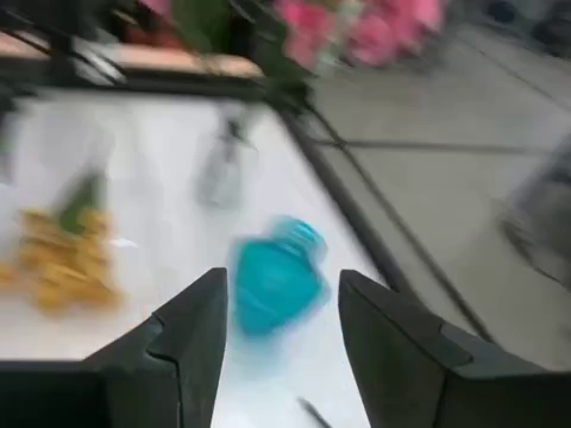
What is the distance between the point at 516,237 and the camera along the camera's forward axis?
2299 mm

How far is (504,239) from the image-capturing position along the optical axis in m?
2.256

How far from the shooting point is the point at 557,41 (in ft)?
16.495

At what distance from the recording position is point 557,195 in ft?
7.981

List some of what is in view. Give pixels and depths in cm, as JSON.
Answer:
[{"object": "teal vase", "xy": [276, 279], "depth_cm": 31.5}]

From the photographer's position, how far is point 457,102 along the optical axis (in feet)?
11.771

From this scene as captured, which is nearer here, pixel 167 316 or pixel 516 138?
pixel 167 316

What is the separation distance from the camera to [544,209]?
2497 mm

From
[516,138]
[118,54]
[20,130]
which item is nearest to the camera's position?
[20,130]

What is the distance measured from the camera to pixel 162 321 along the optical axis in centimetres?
6.9

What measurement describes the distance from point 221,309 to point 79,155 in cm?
48.0

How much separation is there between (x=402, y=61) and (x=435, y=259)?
8.954 ft

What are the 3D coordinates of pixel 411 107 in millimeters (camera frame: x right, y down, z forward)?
(1000, -859, 3207)

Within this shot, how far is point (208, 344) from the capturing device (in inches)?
2.99

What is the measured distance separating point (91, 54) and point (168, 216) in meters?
0.350

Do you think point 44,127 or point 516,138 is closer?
point 44,127

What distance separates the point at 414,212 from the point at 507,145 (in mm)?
1570

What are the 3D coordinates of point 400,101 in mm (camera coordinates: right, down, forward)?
(921, -914, 3224)
